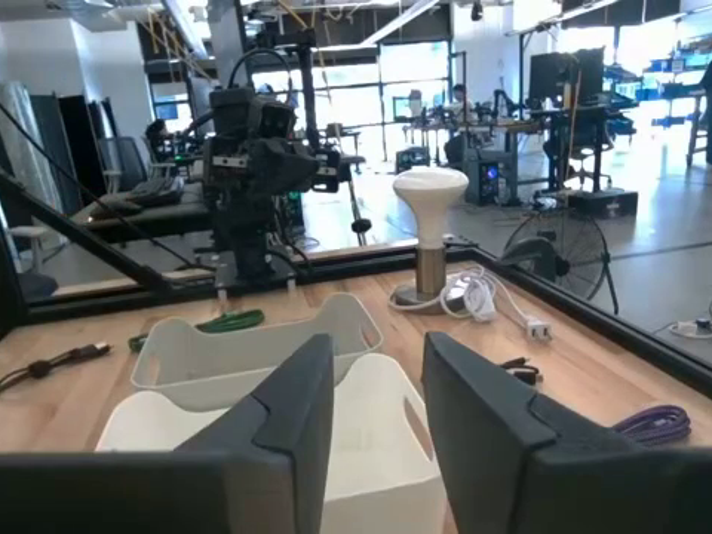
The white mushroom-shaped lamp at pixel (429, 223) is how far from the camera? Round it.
~0.6 meters.
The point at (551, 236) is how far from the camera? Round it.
~2.5 meters.
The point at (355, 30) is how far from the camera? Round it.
~4.7 meters.
